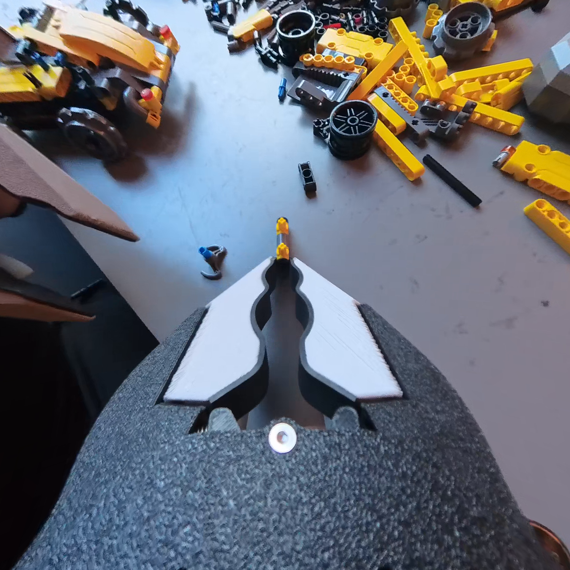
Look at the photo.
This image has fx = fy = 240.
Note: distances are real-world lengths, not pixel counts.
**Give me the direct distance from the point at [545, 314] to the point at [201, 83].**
about 298 mm

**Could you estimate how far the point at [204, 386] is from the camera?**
about 66 mm

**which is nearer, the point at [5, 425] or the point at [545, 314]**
the point at [545, 314]

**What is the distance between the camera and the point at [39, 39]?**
about 152 mm

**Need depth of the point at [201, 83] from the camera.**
about 208 mm

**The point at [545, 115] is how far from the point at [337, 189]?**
about 139 mm

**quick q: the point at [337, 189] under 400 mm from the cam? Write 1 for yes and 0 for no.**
1

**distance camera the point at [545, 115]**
about 154 mm

